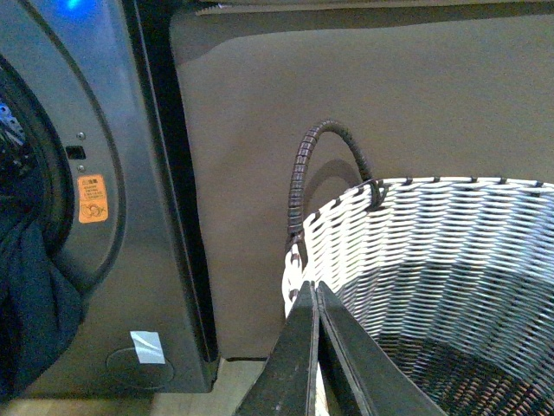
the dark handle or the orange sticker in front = dark handle
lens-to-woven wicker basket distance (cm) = 46
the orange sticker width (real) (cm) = 3
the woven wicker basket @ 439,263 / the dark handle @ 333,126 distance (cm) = 26
